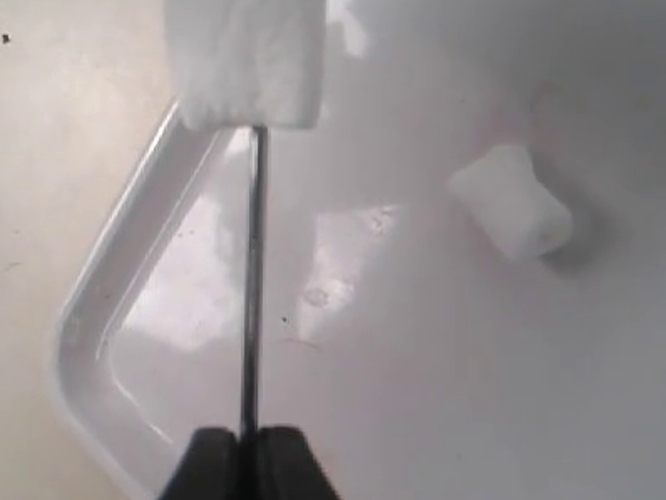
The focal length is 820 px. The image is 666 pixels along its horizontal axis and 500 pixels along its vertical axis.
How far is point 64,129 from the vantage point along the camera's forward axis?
287 millimetres

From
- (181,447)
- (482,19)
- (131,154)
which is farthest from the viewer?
(131,154)

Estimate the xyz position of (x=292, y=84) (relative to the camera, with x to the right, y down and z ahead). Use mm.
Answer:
(-5, -20, 100)

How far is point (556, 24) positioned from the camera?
215 mm

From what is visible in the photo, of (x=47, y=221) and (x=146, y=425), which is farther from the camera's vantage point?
(x=47, y=221)

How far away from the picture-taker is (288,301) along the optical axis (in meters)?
0.24

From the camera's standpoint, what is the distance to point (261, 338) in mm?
243

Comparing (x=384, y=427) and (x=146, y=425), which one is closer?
(x=384, y=427)

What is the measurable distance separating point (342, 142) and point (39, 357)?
5.27 inches

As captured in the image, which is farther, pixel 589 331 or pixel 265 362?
pixel 265 362

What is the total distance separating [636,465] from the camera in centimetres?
19.8

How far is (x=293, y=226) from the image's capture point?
9.53 inches

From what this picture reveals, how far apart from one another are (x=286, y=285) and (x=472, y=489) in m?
0.07

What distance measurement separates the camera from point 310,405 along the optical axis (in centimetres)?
23.5

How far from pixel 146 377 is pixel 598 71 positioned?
15.8 cm

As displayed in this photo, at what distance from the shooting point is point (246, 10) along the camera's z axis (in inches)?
3.94

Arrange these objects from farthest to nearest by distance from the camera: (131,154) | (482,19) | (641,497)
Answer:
(131,154) > (482,19) > (641,497)

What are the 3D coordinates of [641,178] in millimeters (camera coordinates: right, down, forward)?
(72, -17, 203)

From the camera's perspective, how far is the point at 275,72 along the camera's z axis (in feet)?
0.33

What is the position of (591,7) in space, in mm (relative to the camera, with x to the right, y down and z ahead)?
(62, -59, 212)

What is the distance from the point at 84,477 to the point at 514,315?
0.501 ft

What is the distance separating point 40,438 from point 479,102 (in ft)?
0.60
